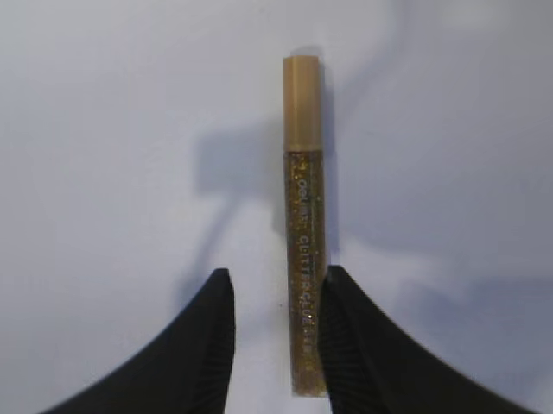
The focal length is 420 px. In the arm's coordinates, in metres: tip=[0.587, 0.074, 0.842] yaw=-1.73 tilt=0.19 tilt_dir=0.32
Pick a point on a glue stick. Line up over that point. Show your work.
Glue stick: at (301, 249)
Where the gripper would land: (281, 232)
Offset right in the image ≈ 0.008 m
Offset up in the image ≈ -0.005 m
Image right, in the arm's axes = (cos(yaw), sin(yaw)) = (cos(-1.73), sin(-1.73)) = (-0.159, -0.987)
Image up, in the arm's axes = (-sin(yaw), cos(yaw)) = (0.987, -0.159)
Move = offset right × image right + offset up × image up = 0.008 × (-0.159, -0.987) + (-0.005) × (0.987, -0.159) = (-0.006, -0.007) m
New position = tip + move = (0.587, 0.074) + (-0.006, -0.007) = (0.581, 0.067) m
Distance to move = √((-0.006)² + (-0.007)²) = 0.009 m
Already lined up (within 0.02 m)? 0.009 < 0.02, so yes
